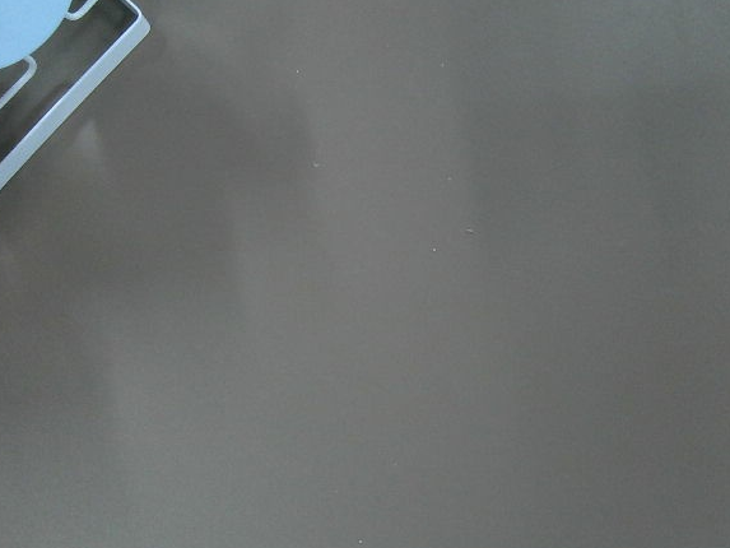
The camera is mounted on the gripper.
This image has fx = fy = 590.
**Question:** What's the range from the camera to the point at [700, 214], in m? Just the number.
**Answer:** 0.323

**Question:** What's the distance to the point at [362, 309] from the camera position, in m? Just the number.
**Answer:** 0.315

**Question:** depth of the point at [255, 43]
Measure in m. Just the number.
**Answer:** 0.321

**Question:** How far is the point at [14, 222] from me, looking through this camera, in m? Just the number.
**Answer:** 0.312

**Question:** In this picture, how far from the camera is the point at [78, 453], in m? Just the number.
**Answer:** 0.306

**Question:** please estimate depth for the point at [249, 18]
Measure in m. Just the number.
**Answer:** 0.321

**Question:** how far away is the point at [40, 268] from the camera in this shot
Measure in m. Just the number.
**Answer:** 0.311

